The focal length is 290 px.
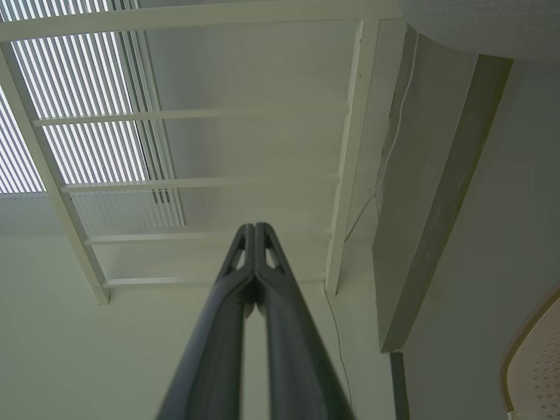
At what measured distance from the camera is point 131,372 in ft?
2.960

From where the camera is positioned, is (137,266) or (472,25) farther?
(137,266)

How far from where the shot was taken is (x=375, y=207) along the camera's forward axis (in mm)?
1063

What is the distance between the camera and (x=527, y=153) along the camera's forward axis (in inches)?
21.07

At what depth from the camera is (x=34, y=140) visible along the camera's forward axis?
25.99 inches

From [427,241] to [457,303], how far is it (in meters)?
0.159

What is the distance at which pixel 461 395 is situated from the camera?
2.353 feet

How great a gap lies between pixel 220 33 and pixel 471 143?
0.636 metres

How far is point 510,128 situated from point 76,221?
1.101 metres

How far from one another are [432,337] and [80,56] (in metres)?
1.202

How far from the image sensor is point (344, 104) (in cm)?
71.1

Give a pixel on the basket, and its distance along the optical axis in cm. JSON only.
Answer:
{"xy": [549, 343], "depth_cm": 40.4}

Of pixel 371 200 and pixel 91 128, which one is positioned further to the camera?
pixel 371 200

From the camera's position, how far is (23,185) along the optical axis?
0.946m

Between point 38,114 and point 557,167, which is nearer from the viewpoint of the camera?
point 557,167

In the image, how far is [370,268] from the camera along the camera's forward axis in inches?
42.29

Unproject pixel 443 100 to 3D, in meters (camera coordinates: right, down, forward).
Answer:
(0.352, -0.237, 0.651)

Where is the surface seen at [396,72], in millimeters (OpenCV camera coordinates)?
(337, -399, 856)
